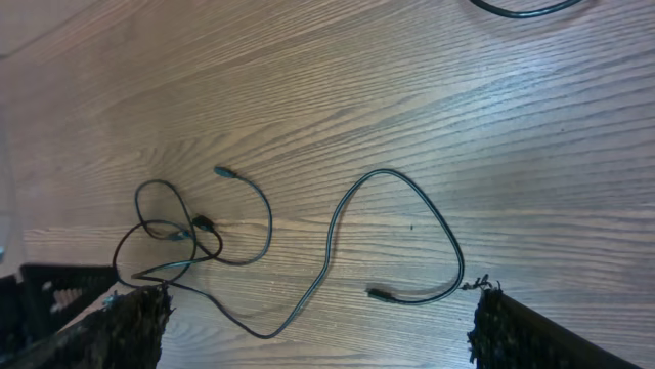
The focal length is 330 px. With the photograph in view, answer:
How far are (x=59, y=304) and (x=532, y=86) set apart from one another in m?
0.463

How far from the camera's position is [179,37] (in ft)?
1.539

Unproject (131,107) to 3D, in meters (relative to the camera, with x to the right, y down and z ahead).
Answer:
(-0.313, -0.122, 0.534)

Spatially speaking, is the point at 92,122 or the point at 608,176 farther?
the point at 92,122

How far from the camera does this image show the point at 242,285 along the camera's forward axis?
1.521 ft

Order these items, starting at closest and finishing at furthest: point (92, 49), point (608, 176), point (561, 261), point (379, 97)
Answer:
point (608, 176)
point (561, 261)
point (379, 97)
point (92, 49)

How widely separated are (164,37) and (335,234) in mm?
381

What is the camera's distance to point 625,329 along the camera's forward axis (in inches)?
10.74

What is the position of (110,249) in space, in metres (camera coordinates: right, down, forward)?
(-0.394, 0.123, 0.606)

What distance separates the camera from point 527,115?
289mm

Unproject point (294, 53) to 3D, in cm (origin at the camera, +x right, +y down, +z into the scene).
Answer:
(-3.6, -15.0, 38.8)

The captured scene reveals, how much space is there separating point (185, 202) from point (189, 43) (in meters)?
0.228

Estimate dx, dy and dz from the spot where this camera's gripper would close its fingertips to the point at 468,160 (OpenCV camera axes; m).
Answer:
(0.136, -0.056, 0.220)

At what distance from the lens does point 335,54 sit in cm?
36.5

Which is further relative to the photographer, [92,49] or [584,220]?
[92,49]

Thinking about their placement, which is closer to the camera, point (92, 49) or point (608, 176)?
point (608, 176)

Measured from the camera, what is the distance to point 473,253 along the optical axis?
0.321 m

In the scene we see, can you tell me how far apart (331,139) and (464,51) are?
159mm

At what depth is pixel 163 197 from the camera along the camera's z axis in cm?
52.1

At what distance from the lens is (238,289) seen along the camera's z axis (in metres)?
0.468

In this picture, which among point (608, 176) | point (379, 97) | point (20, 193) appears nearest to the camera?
point (608, 176)

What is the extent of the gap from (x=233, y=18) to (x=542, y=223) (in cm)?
41.6

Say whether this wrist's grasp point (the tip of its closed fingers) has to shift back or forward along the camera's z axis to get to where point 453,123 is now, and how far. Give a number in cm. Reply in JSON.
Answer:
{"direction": "forward", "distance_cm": 22.2}

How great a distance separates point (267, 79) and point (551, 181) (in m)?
0.320

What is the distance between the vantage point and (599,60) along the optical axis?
26.3 centimetres

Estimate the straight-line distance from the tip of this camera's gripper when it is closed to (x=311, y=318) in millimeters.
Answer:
349

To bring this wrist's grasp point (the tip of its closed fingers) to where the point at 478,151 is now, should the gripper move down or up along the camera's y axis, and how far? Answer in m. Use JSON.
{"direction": "up", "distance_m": 0.064}
